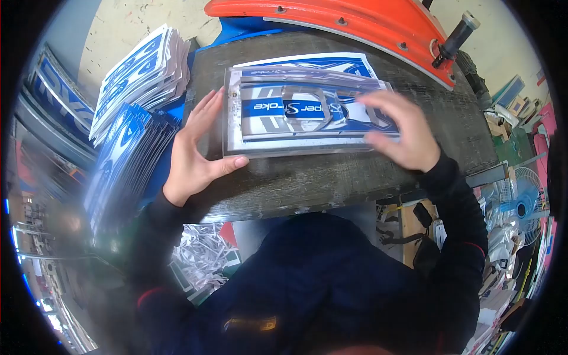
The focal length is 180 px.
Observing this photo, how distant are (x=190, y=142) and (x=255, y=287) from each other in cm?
21.9

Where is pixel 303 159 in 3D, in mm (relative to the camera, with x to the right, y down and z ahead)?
(30, -26, 294)

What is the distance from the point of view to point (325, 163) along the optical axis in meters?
0.290

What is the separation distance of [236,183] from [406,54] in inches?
17.80

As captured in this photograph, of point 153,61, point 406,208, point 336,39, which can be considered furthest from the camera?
point 406,208

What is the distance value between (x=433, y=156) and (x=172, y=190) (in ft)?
1.206

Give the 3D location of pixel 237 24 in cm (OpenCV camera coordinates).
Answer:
(-15.0, -48.4, 41.3)

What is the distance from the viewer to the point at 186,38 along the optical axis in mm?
705

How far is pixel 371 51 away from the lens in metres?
0.339

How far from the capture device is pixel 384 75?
0.322m

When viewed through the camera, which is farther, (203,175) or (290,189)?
(290,189)

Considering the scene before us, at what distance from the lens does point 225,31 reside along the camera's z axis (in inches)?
18.27

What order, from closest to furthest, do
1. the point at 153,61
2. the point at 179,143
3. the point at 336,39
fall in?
the point at 179,143, the point at 153,61, the point at 336,39

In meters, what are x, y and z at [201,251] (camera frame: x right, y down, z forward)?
(-0.656, 0.598, 1.237)

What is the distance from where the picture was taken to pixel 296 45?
1.136ft

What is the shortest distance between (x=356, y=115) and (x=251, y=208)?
0.753 ft

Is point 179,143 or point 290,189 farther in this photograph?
point 290,189

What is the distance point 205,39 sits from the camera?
0.741m

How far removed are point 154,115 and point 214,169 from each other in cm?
29.2

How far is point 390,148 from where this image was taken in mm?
205

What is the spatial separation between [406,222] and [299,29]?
738 millimetres

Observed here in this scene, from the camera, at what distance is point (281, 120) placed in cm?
24.1
